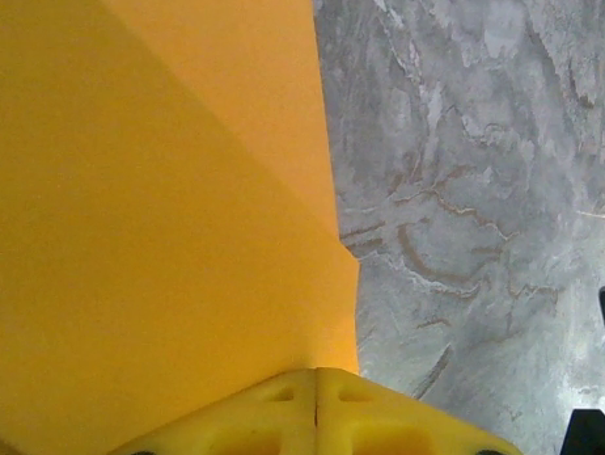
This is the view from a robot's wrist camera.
<question>Is the spot at pixel (465, 126) in front of the spot at pixel (541, 227), as seen from the camera? Answer in JSON.</question>
<answer>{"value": true}</answer>
<question>The spot at pixel (595, 108) is how far from the camera in cm? No need to be exact. Answer in JSON.</question>
<answer>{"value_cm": 20}</answer>
<question>Let me know the depth of the spot at pixel (117, 433). Give it in cm. No need to be exact. Answer in JSON.</question>
<answer>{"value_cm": 7}</answer>
<question>The spot at pixel (211, 29) — depth in cm? No need to be exact. Answer in JSON.</question>
<answer>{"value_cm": 6}</answer>
<question>The spot at pixel (240, 126) is how far from the camera in cm? No need to be exact. Answer in JSON.</question>
<answer>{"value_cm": 7}</answer>
<question>What is the distance between the camera and the spot at pixel (325, 201) in cm? No need to be exact. Answer in JSON.</question>
<answer>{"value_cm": 9}</answer>
<question>How long would a straight line from the spot at pixel (117, 433) to the spot at pixel (465, 126) be in cm? No need to be exact. Answer in JSON.</question>
<answer>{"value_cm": 10}</answer>
